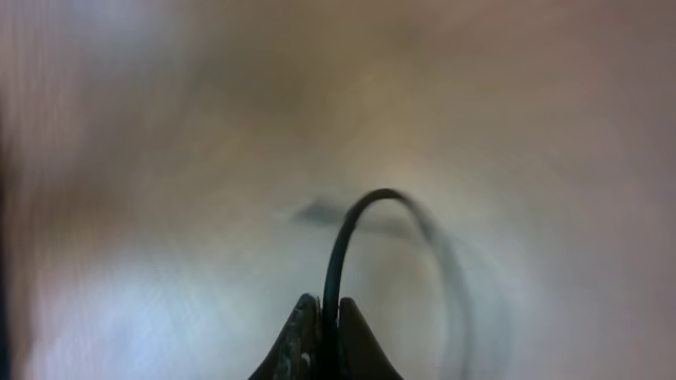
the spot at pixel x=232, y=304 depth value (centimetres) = 26
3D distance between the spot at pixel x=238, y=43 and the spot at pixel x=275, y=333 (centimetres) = 25
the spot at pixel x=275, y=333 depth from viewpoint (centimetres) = 26
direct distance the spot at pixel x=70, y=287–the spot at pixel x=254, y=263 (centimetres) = 16
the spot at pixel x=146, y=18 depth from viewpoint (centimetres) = 32
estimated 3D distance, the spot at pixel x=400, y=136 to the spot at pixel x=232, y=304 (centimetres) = 18
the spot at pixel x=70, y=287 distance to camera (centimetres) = 29
